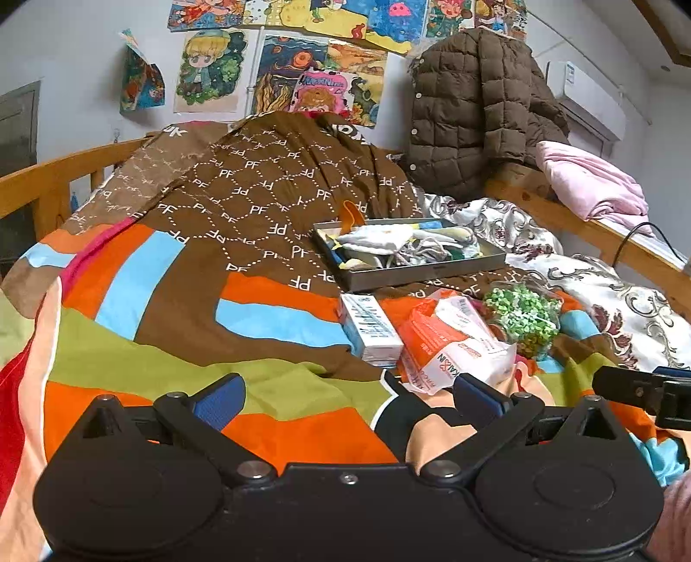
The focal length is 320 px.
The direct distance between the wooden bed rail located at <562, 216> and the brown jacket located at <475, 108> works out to 19 inches.
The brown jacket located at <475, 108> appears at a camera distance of 34 inches.
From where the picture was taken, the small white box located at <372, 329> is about 16 inches away.
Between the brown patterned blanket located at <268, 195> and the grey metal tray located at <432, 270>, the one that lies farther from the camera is the brown patterned blanket.
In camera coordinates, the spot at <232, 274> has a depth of 17 inches.
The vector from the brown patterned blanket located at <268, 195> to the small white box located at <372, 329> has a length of 17 inches.
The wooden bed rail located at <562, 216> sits 26 inches from the camera.
